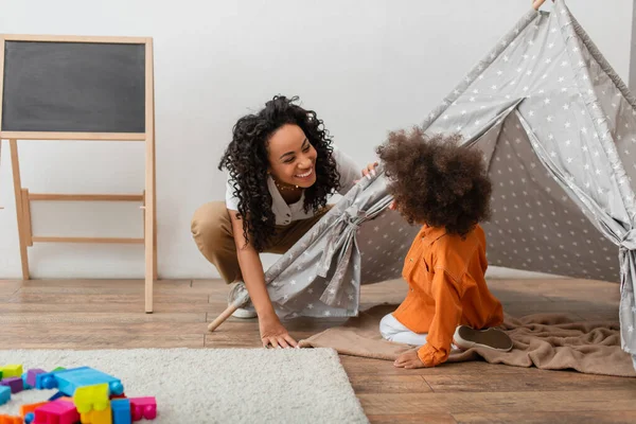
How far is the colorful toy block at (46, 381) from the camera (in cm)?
194.2
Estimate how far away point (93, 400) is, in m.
1.688
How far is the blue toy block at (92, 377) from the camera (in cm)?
185.1
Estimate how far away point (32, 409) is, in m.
1.729
